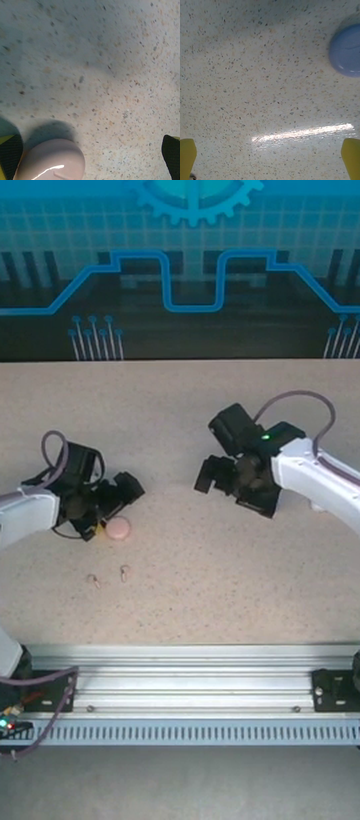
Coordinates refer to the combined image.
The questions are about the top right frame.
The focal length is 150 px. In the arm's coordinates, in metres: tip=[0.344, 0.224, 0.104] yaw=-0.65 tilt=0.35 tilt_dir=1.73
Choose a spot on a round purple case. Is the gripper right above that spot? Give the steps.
Round purple case: pixel (357, 49)
Spot straight below the gripper: (287, 103)
Gap right in the picture ≈ 0.065 m
Gap up in the picture ≈ 0.060 m
Picture right, in the arm's axes = (cos(yaw), sin(yaw)) = (cos(-0.65), sin(-0.65)) = (0.796, -0.605)
Picture up, in the arm's axes = (-sin(yaw), cos(yaw)) = (0.605, 0.796)
Move = gap right × picture right + gap up × picture up = 0.065 × (0.796, -0.605) + 0.060 × (0.605, 0.796) = (0.088, 0.008) m
Goal = tip + move = (0.344, 0.224) + (0.088, 0.008) = (0.432, 0.232) m
Distance to move = √(0.088² + 0.008²) = 0.088 m
Lined up (within 0.02 m)? 0.088 ≥ 0.02, so no
